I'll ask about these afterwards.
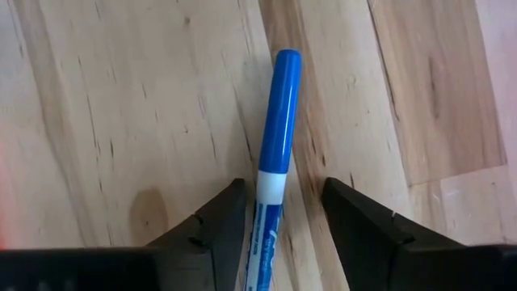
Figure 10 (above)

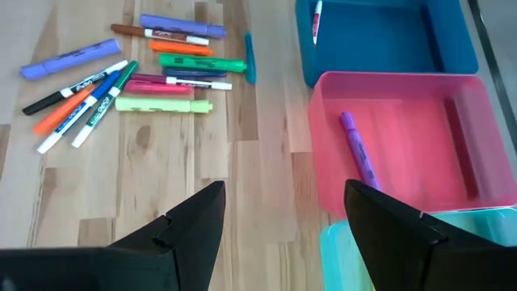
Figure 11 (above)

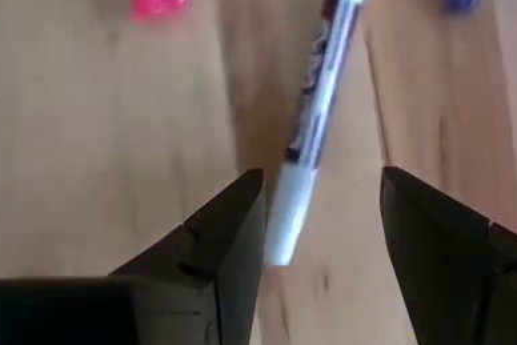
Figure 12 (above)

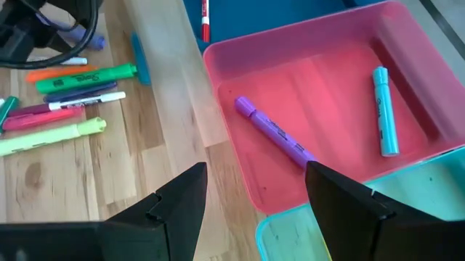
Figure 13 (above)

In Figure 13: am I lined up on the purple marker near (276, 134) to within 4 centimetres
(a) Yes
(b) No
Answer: (b)
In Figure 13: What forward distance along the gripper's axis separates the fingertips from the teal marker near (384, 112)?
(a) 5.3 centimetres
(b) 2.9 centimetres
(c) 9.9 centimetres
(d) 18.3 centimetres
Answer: (d)
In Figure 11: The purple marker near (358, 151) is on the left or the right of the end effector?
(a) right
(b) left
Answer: (a)
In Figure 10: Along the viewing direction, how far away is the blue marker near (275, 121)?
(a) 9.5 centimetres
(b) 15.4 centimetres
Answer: (a)
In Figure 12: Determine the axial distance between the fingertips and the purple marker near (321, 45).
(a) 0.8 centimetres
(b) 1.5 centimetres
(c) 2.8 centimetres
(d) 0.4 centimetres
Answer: (c)
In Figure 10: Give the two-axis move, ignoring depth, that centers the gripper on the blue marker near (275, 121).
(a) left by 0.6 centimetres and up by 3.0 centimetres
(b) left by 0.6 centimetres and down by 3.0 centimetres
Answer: (a)
